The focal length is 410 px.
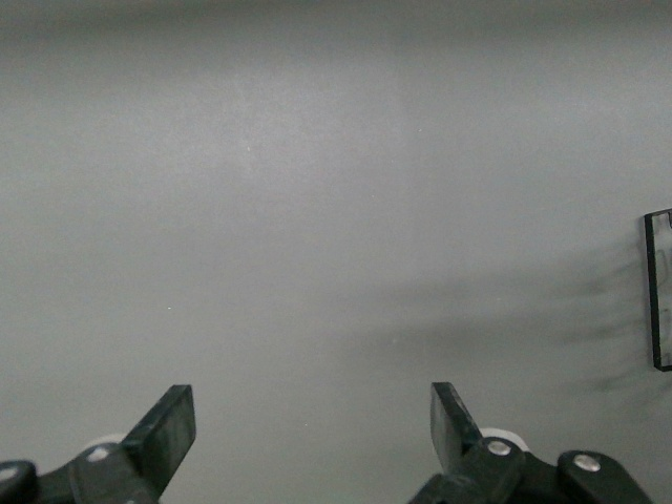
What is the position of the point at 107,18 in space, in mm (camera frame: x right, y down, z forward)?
(-300, -308, 522)

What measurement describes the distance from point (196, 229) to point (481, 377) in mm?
456

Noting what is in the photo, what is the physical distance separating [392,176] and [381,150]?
0.04m

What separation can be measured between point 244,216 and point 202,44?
0.23 metres

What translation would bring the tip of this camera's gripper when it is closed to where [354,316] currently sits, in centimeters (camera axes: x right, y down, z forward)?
(3.2, 2.3, 41.2)

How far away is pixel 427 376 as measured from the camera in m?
0.59

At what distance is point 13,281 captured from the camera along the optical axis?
0.58 m

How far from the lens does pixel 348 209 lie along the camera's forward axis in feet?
1.81

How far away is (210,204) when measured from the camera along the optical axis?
55.6 cm

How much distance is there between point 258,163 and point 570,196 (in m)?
0.42

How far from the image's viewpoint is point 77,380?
0.60 meters

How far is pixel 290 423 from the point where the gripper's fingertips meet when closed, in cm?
48.2

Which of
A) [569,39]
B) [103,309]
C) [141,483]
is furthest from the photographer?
[103,309]

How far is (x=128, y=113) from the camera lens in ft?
1.77

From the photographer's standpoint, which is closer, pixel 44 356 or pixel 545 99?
pixel 545 99

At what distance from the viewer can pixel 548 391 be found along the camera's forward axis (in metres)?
0.59

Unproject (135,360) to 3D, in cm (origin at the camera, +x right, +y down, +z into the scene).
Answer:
(-29.9, 15.3, 59.4)

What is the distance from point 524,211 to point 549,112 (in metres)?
0.13

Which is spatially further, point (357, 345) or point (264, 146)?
point (357, 345)

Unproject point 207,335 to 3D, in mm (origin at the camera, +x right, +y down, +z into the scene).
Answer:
(-190, 114, 586)

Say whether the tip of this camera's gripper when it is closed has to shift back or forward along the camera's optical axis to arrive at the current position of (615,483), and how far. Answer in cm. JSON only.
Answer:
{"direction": "back", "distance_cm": 7.5}

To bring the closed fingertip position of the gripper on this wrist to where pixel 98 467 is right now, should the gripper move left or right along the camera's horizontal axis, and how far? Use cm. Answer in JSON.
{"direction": "left", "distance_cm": 5.0}

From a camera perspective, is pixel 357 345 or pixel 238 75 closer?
pixel 238 75

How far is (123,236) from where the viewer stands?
56.6 centimetres

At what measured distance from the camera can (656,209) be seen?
0.55m

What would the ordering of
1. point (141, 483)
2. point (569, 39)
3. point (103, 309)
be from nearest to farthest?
point (141, 483) → point (569, 39) → point (103, 309)

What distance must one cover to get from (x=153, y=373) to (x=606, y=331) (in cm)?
65.6
